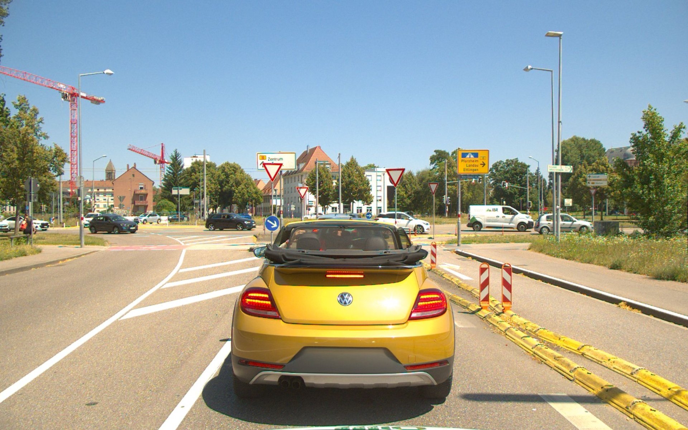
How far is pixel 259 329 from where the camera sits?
4149mm

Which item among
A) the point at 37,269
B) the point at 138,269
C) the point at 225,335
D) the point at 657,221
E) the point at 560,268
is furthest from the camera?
the point at 657,221

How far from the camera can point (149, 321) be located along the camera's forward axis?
28.0 ft

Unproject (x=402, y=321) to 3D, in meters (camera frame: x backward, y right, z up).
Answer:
(-4.17, 0.38, -0.76)

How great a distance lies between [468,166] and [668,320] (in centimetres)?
1920

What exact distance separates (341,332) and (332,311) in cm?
17

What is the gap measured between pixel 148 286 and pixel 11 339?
5371mm

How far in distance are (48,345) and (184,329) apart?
1609 mm

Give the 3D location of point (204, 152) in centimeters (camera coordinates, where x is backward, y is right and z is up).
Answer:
(-7208, -1812, 707)

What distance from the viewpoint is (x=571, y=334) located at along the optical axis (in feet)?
24.6

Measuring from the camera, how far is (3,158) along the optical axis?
36.7 m

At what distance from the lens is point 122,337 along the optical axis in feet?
24.0

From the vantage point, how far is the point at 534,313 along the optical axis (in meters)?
9.02

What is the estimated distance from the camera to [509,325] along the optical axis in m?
7.74

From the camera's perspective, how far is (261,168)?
26984mm

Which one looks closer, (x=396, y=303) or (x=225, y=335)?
(x=396, y=303)

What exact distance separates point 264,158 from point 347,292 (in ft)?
76.6

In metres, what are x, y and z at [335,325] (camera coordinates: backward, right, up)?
(-4.11, -0.10, -0.77)

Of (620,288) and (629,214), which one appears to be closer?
(620,288)

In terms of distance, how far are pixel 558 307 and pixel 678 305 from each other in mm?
1809

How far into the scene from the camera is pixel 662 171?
81.0 ft

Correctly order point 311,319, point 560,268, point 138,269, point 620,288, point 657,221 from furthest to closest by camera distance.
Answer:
point 657,221 > point 138,269 > point 560,268 > point 620,288 > point 311,319

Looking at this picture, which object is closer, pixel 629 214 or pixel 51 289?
pixel 51 289
